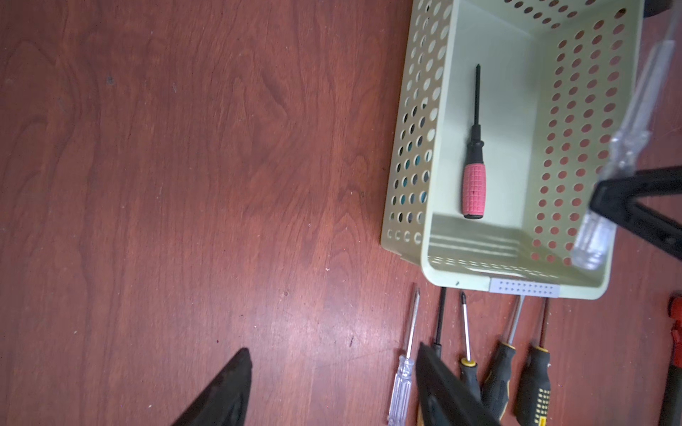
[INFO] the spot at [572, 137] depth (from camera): 262 mm
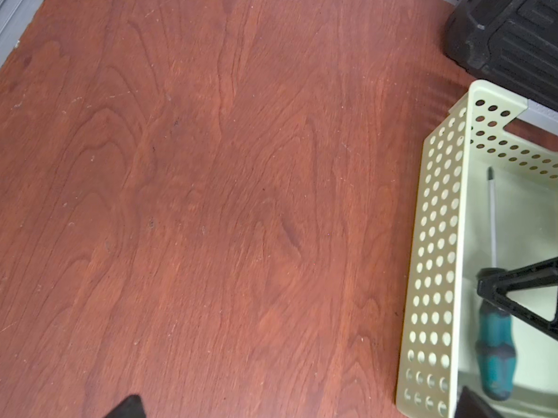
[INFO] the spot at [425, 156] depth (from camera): 335 mm
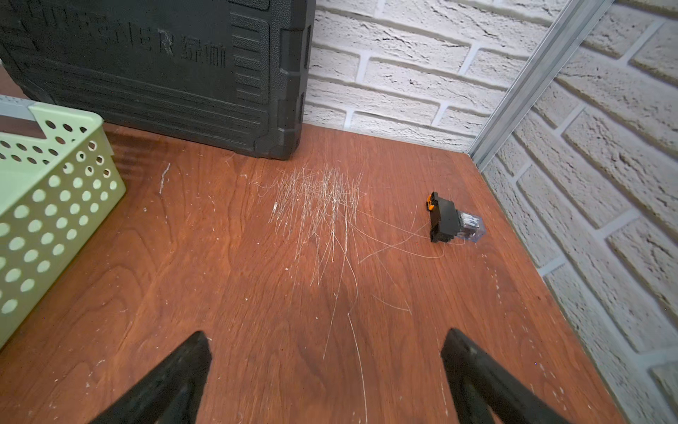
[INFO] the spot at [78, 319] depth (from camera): 190 mm
